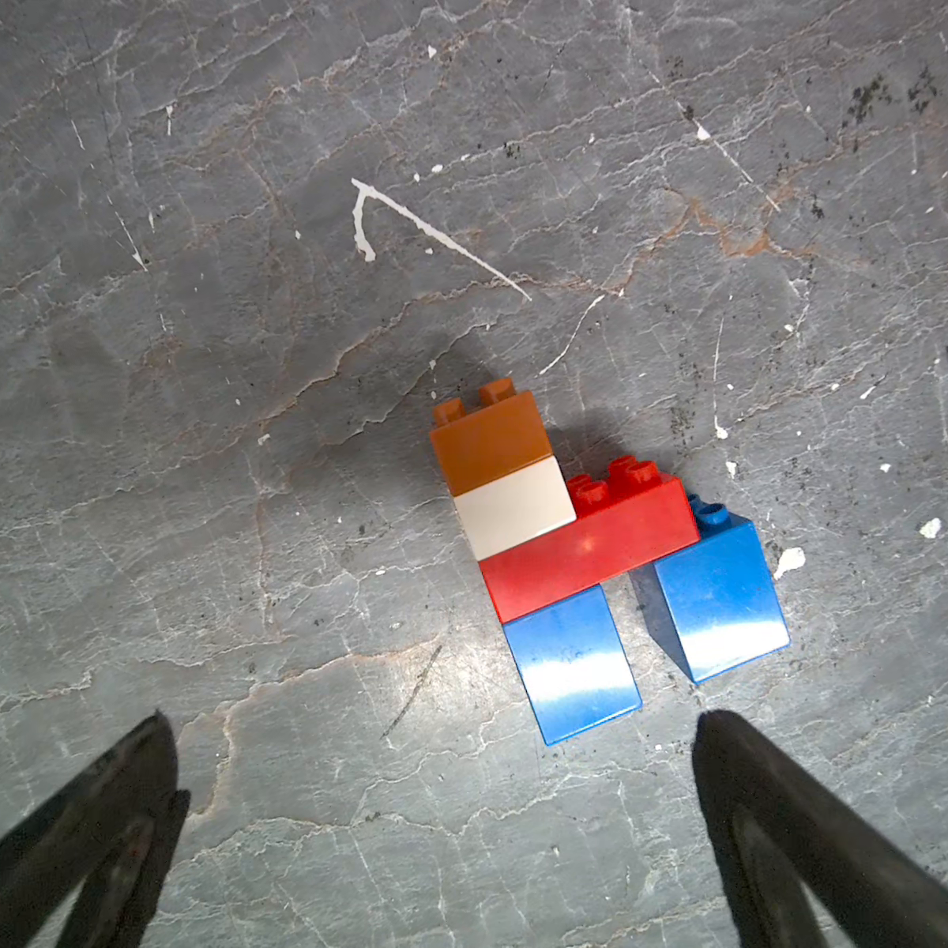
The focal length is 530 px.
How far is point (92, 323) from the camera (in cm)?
17.6
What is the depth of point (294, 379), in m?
0.18
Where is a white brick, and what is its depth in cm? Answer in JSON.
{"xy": [512, 507], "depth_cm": 15.2}
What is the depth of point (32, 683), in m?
0.19
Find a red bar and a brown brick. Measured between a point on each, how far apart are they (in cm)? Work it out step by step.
Red bar: at (587, 551), depth ≈ 15.4 cm
Brown brick: at (488, 440), depth ≈ 15.0 cm
Difference across the image ≈ 4.1 cm
Depth difference = 15.4 − 15.0 = 0.4 cm
Straight-line distance = √(difference across the image² + depth difference²) = √(4.1² + 0.4²) = 4.1 cm
